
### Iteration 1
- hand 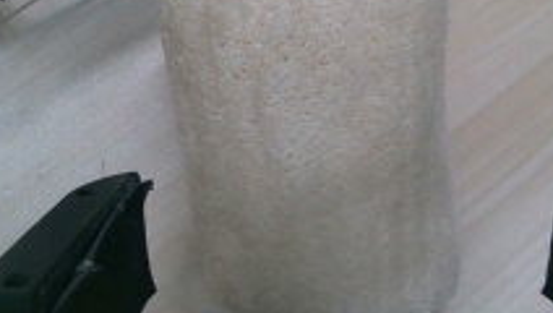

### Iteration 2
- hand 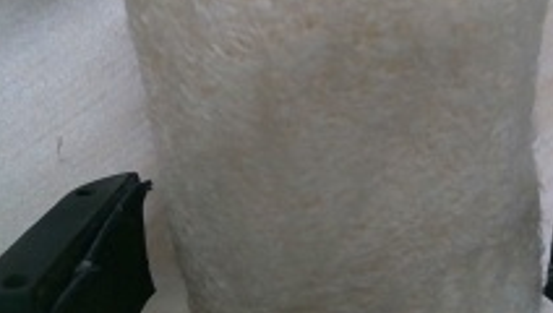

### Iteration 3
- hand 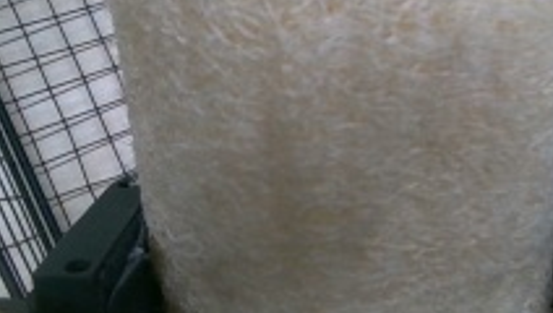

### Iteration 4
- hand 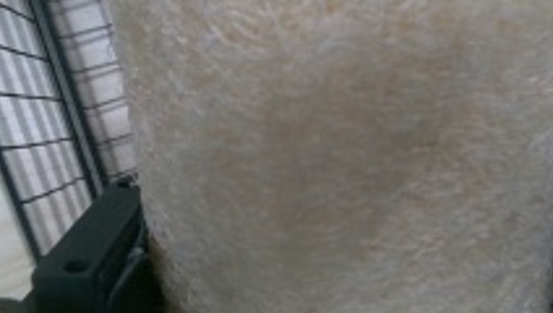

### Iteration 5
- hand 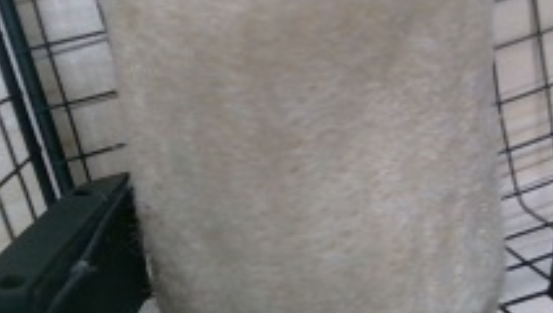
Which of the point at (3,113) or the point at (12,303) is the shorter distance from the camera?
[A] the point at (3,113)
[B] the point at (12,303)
[B] the point at (12,303)
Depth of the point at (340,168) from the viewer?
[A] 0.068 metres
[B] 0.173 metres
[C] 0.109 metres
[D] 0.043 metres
[A] 0.068 metres
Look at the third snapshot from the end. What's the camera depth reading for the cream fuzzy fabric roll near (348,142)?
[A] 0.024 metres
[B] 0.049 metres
[B] 0.049 metres
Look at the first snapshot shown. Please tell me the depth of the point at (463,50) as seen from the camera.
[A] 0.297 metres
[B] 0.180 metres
[B] 0.180 metres
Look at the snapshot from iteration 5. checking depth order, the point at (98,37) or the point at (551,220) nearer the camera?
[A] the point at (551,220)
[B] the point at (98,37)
[B] the point at (98,37)
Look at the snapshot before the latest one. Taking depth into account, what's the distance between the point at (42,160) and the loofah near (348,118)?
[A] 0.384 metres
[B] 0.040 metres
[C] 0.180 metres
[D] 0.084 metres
[C] 0.180 metres
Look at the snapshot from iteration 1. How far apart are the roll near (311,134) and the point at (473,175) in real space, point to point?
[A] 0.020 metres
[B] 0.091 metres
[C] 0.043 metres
[B] 0.091 metres
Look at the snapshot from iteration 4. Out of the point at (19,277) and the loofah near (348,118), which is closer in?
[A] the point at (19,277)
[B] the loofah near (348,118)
[B] the loofah near (348,118)
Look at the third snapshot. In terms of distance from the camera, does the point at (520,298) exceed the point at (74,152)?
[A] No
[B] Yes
[A] No
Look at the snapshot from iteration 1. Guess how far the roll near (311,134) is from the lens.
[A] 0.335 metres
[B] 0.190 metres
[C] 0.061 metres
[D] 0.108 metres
[D] 0.108 metres
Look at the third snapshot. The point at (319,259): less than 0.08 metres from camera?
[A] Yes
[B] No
[A] Yes
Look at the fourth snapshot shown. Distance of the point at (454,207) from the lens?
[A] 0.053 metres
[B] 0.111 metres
[A] 0.053 metres
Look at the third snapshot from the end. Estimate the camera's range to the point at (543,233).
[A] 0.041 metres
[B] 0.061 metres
[B] 0.061 metres
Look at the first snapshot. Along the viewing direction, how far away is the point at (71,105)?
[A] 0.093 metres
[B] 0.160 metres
[B] 0.160 metres
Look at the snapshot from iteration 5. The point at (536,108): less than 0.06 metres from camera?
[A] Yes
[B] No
[B] No
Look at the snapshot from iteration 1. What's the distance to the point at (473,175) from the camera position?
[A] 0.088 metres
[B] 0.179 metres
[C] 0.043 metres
[B] 0.179 metres
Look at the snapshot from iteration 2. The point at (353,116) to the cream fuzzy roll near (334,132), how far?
0.003 metres.
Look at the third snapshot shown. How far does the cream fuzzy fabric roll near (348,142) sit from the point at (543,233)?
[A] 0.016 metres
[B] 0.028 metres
[B] 0.028 metres
